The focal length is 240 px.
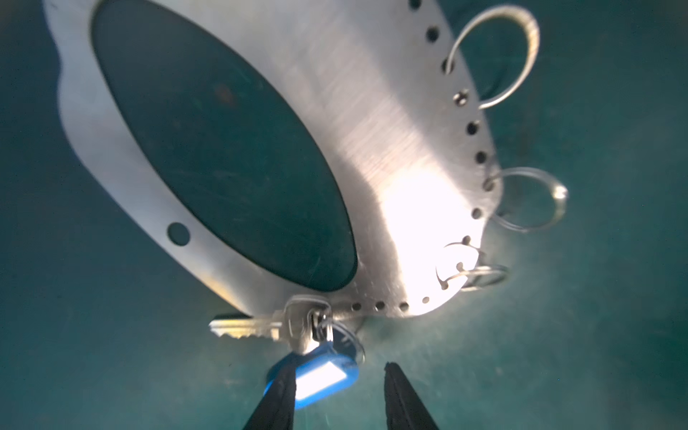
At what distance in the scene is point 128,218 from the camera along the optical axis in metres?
0.09

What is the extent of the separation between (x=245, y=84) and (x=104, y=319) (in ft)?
0.36

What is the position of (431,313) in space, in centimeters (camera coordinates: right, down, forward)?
(4.0, 3.1, 10.4)

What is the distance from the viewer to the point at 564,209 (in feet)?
0.30

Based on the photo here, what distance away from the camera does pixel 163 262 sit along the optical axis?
3.84 inches

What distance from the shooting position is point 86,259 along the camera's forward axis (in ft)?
0.32

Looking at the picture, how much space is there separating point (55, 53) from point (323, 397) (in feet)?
0.50

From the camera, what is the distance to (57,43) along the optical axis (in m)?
0.08

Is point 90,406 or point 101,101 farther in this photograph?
point 90,406

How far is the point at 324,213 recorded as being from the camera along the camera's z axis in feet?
0.30

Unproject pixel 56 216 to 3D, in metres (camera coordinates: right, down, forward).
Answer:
(-0.108, -0.008, 0.092)

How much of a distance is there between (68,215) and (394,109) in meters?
0.13

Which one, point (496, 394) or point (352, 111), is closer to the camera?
point (352, 111)

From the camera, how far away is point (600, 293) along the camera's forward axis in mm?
101

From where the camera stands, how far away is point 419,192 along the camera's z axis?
0.09m

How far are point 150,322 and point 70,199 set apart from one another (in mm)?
54

